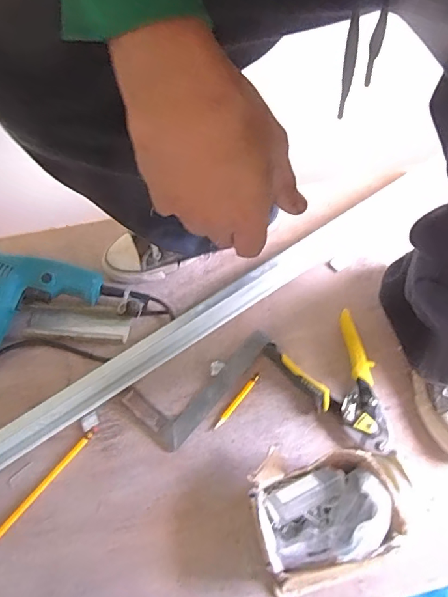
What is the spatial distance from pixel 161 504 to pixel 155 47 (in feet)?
1.61

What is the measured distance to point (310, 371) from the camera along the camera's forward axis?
64.1 cm

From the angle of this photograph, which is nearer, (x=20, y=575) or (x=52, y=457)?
(x=20, y=575)

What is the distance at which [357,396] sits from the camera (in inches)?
23.44

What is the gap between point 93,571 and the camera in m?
0.52

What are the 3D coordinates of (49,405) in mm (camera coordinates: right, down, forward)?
(-212, 130, 568)

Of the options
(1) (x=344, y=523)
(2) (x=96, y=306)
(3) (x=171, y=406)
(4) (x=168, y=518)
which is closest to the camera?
(1) (x=344, y=523)

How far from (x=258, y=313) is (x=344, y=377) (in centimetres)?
15.0

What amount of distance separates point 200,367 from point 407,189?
455 mm

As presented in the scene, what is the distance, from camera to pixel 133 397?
608mm

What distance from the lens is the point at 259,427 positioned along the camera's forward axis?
596 millimetres

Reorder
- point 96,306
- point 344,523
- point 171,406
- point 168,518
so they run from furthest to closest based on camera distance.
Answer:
1. point 96,306
2. point 171,406
3. point 168,518
4. point 344,523

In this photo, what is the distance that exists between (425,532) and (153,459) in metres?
0.33

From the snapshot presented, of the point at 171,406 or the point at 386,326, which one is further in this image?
the point at 386,326

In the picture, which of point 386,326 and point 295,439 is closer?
point 295,439

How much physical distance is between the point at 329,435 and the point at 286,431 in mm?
54

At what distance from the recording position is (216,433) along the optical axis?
1.930 feet

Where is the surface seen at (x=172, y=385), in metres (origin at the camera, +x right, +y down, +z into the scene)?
(-0.068, 0.116, 0.620)

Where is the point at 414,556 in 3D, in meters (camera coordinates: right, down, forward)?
(0.213, 0.288, 0.519)

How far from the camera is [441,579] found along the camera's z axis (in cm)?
51.1

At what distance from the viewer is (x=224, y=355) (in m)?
0.64

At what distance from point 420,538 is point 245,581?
0.20 metres

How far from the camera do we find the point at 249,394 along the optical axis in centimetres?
61.3
